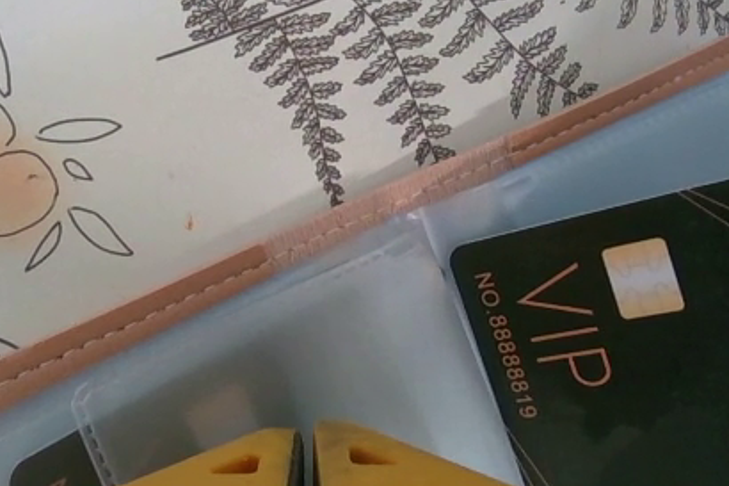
(1) pointing at the dark VIP card at pixel (x=672, y=340): required horizontal and vertical move
Answer in mm. Roughly is fine.
Solution: Right by 52 mm, up by 11 mm.
(2) How far forward is the dark VIP card at pixel (x=672, y=340), measured from the fingertips along where the gripper points? Answer in mm. Roughly is fine.
Solution: 11 mm.
